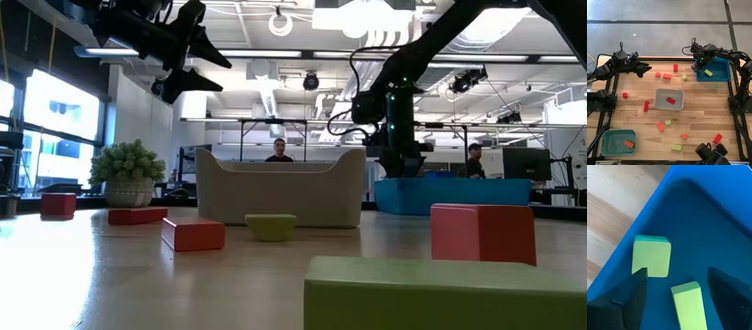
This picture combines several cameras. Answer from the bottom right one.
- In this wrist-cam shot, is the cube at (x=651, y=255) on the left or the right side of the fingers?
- Left.
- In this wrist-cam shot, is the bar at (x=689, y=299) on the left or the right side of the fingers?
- Right.
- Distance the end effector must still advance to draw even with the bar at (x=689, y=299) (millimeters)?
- 26 mm.
